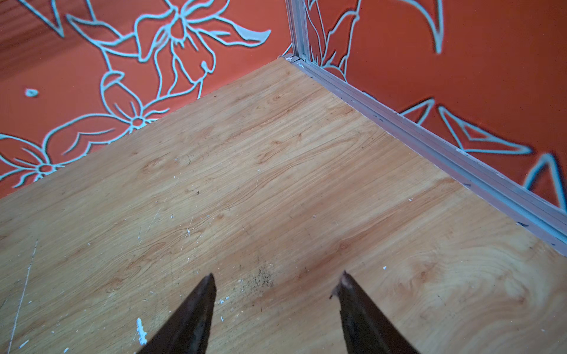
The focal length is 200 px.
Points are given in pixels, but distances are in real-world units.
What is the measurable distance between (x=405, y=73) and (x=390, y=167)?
16.8 centimetres

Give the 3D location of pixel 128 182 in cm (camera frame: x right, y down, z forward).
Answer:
(-27.3, 2.0, 36.4)

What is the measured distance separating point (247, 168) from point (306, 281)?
173 mm

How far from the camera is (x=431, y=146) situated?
0.954 ft

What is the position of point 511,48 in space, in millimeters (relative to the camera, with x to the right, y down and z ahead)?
(239, -117, 202)

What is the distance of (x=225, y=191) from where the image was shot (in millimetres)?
294

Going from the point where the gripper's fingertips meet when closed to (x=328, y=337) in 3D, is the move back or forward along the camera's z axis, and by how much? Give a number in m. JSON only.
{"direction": "forward", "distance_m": 0.076}

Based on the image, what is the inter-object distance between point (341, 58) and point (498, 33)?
10.55 inches

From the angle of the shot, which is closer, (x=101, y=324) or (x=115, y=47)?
(x=101, y=324)

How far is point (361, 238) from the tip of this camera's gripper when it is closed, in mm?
148

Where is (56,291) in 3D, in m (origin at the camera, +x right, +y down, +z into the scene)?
(-0.293, 0.151, 0.264)

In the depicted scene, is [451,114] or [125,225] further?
[125,225]

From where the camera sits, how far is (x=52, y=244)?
31.8 centimetres

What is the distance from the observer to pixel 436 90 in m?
0.287

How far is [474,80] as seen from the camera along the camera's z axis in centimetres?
24.1

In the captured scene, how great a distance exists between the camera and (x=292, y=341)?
0.174 meters

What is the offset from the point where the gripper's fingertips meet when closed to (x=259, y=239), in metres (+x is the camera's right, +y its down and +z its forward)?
(-0.020, 0.026, 0.143)

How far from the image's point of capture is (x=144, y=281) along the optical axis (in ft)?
0.793

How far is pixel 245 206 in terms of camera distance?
0.883ft

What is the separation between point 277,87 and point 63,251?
0.453 meters

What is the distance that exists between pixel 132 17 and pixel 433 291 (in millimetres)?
603

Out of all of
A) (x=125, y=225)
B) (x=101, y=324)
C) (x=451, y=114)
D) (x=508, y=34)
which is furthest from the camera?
(x=125, y=225)

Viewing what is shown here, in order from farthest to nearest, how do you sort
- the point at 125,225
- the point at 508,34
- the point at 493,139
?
the point at 125,225, the point at 493,139, the point at 508,34

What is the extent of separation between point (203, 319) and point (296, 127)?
0.968ft

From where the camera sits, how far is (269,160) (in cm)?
30.8

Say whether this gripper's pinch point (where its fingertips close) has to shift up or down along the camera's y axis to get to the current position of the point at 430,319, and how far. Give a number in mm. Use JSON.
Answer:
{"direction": "down", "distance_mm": 63}

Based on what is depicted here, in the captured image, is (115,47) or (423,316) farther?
(115,47)
